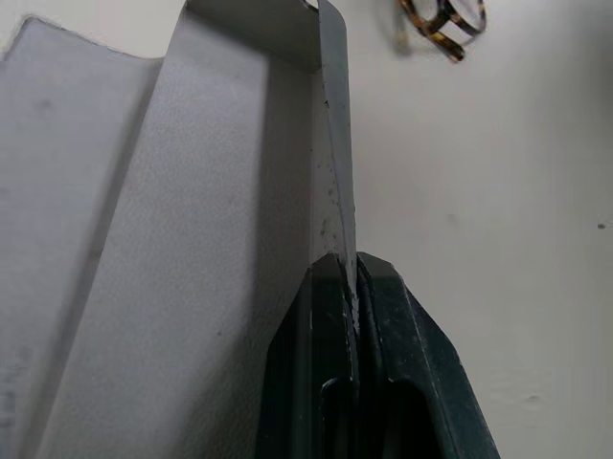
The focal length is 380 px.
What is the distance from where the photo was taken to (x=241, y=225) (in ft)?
0.346

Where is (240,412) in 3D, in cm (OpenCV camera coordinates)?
(-1.4, 3.9, 8.1)

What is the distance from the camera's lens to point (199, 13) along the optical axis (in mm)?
133

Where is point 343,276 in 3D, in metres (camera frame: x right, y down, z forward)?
(0.007, 0.009, 0.076)

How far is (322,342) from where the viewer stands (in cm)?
6.2

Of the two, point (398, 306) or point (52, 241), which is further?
point (52, 241)

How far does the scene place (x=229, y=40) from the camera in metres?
0.131

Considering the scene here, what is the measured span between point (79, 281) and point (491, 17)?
21.2 centimetres

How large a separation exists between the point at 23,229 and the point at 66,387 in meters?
0.042

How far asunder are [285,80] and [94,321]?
10.0 cm

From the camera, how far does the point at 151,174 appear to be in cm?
10.5

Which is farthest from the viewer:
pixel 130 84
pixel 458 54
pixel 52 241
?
pixel 458 54

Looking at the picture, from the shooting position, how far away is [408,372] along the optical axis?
58 millimetres

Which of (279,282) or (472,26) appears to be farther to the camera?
(472,26)

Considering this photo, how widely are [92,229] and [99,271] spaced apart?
0.012m

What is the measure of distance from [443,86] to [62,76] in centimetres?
14.6

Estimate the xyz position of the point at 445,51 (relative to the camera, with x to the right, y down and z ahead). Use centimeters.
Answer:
(6.4, -8.2, 17.1)

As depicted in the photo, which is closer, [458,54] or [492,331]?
[492,331]

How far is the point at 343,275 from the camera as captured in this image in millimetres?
76

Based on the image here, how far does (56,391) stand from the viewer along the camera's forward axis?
0.075 m

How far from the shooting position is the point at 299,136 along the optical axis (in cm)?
13.1

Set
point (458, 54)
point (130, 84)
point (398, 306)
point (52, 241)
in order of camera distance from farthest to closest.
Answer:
1. point (458, 54)
2. point (130, 84)
3. point (52, 241)
4. point (398, 306)
